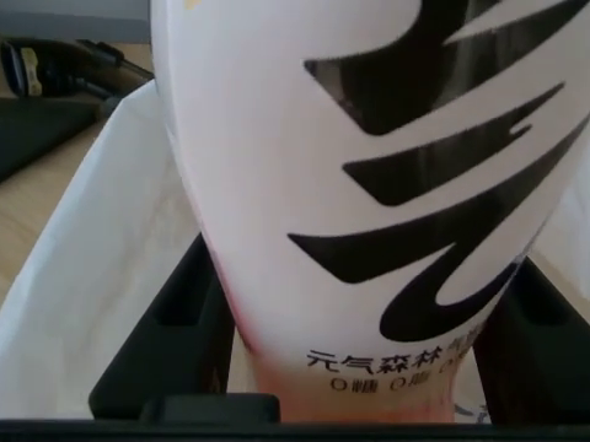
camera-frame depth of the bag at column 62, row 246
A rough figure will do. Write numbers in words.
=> ninety-five millimetres
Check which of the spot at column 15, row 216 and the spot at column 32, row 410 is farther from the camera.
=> the spot at column 15, row 216
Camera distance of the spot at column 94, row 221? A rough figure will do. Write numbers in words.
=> one hundred two millimetres
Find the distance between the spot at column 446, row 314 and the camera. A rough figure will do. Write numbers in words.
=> sixty-nine millimetres
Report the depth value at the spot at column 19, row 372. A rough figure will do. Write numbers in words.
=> eighty-five millimetres
